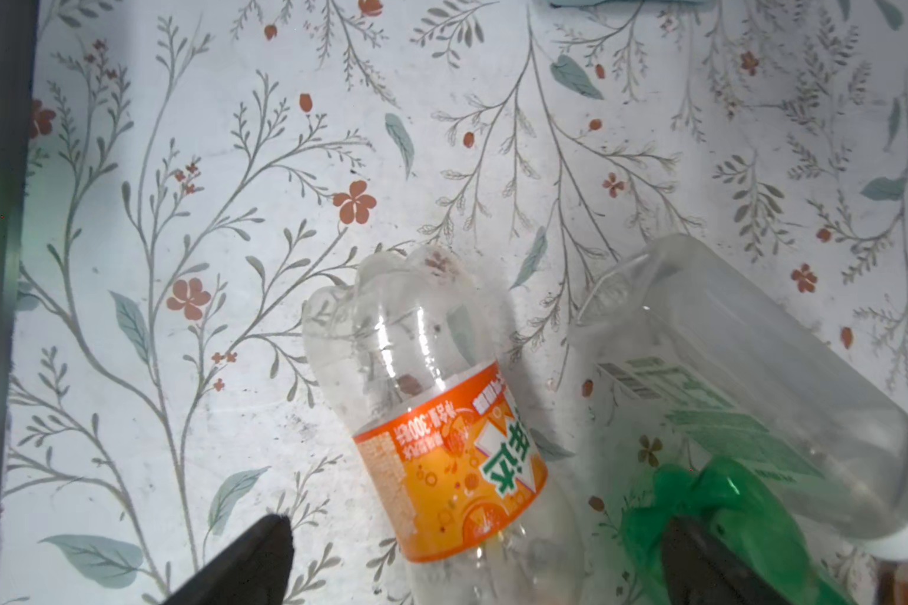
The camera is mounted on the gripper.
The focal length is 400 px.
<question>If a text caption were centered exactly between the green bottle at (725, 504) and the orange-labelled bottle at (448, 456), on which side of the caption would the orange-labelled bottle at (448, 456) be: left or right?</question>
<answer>Left.</answer>
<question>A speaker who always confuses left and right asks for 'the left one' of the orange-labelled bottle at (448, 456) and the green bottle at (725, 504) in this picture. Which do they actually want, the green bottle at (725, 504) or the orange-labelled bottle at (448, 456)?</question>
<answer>The green bottle.</answer>
